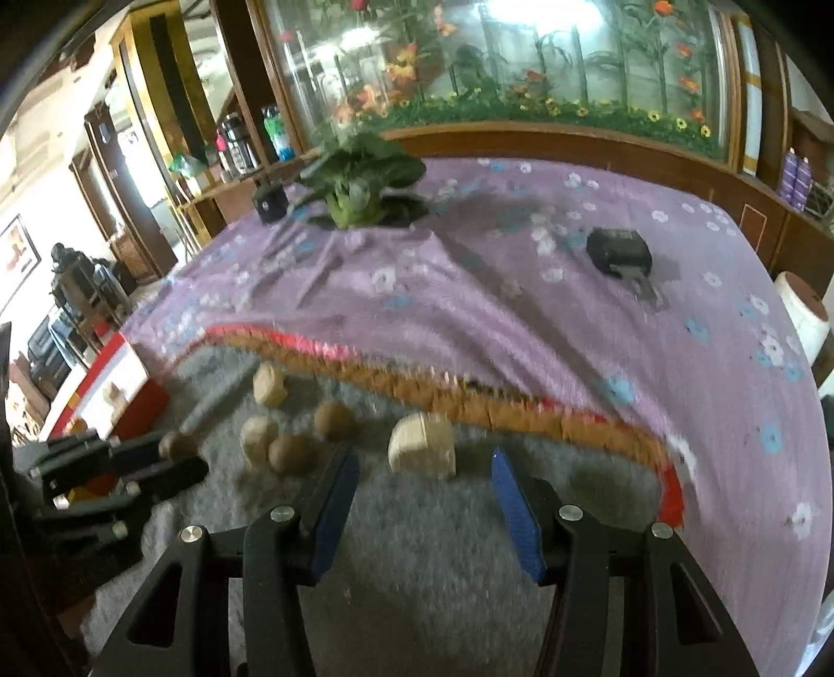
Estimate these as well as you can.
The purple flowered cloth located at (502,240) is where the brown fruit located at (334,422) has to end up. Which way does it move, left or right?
right
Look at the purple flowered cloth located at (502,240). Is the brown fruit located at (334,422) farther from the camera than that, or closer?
closer
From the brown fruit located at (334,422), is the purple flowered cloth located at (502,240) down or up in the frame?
up
